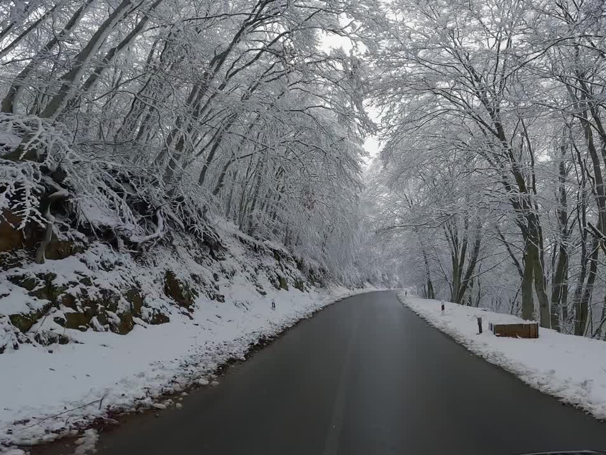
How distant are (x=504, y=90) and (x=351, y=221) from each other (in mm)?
18261

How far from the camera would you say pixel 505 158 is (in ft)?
39.2

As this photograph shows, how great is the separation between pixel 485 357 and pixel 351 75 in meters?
8.03

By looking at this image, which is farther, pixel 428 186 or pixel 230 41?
pixel 428 186

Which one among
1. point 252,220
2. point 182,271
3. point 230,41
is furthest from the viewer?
point 252,220

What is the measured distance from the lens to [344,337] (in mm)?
9635

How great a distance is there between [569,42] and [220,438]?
26.9 feet

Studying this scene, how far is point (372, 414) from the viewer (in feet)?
14.2

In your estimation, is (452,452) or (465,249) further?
(465,249)

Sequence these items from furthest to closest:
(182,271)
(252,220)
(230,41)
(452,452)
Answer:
1. (252,220)
2. (230,41)
3. (182,271)
4. (452,452)

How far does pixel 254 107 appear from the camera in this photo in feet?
35.4

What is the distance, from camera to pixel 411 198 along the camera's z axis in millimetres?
25442

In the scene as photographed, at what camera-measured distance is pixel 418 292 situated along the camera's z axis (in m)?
57.3

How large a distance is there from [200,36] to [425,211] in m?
8.97

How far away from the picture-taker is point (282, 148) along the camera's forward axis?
40.9 ft

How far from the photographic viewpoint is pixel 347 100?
13.9 m

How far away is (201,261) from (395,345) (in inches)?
266

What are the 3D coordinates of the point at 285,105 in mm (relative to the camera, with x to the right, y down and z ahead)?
(-588, -4231, 12963)

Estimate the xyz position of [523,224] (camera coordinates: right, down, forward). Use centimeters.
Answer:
(743, -10, 1183)

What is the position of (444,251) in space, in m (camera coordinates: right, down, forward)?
(11.07, 1.84, 28.01)

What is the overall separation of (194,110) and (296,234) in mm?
15745

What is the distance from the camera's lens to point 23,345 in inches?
209
